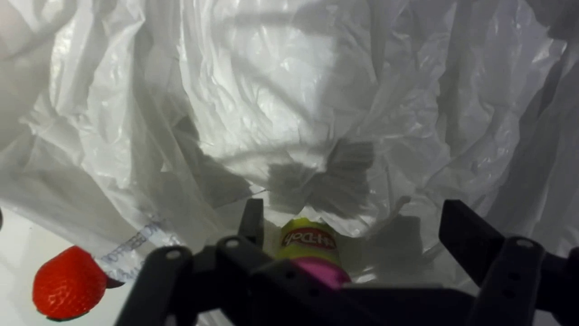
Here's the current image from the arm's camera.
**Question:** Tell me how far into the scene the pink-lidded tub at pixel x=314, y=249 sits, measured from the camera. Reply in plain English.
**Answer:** The camera is separated from the pink-lidded tub at pixel x=314, y=249 by 17.9 cm.

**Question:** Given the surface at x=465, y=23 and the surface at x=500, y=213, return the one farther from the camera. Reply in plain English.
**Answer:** Out of the surface at x=465, y=23 and the surface at x=500, y=213, the one further from the camera is the surface at x=500, y=213.

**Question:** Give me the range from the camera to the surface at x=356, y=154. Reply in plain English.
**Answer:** Along the camera's viewing axis, the surface at x=356, y=154 is 19.2 cm out.

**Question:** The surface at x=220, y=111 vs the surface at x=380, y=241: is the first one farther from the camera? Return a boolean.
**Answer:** false

